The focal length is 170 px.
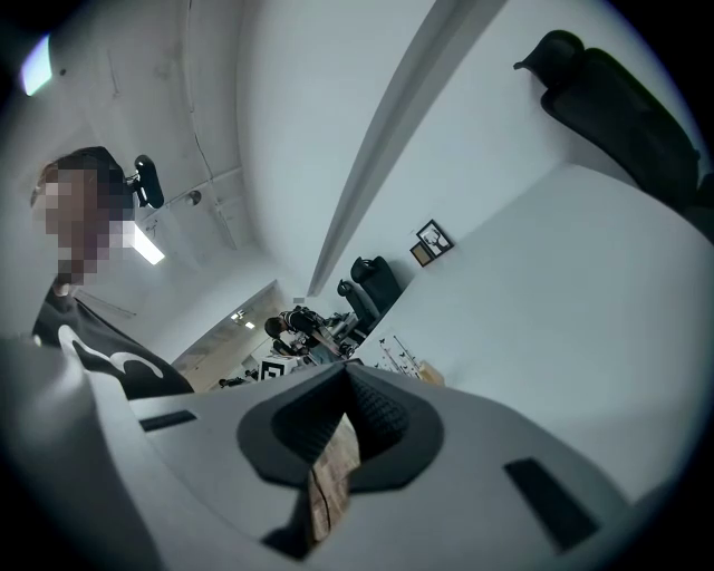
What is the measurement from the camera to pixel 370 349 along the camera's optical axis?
0.950 ft

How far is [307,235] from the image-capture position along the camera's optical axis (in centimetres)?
159.9

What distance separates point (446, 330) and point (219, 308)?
3.199 metres

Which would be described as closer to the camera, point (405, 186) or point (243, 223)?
point (405, 186)

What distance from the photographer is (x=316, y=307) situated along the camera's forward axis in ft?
10.171

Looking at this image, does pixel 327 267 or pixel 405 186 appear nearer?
pixel 405 186

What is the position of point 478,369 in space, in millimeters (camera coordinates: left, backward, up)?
(-187, -205, -129)

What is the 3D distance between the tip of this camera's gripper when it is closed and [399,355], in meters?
0.189

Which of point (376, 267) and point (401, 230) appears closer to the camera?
point (401, 230)

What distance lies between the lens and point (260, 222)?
2219 mm

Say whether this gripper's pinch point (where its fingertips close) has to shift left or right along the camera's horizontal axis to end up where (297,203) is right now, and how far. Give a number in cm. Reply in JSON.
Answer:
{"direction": "left", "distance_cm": 49.3}

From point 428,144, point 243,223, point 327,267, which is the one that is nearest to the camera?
point 428,144

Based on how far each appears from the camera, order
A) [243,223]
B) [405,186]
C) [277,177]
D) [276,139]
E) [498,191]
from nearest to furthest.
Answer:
[498,191] → [405,186] → [276,139] → [277,177] → [243,223]

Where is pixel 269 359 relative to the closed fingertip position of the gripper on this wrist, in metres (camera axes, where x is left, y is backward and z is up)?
(0.148, -0.170, -0.085)

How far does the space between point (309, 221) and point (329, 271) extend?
2.533ft

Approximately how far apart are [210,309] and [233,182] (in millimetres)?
2022

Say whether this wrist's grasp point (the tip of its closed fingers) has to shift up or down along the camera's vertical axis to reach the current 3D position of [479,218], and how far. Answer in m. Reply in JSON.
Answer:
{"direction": "up", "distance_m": 0.381}

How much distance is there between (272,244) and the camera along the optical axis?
2.445 metres

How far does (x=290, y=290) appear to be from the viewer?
2950 millimetres

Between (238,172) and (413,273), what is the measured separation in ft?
7.719

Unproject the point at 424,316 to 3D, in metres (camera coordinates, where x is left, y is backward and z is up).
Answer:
(-0.228, -0.518, -0.103)

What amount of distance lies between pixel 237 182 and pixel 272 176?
90.8 centimetres

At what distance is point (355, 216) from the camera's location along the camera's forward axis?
124.2cm

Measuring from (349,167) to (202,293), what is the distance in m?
3.079

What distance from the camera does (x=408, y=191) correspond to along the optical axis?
85.9cm

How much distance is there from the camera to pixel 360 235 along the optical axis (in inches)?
52.82

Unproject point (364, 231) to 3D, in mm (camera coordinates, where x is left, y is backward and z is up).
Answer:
(-81, -1284, 413)
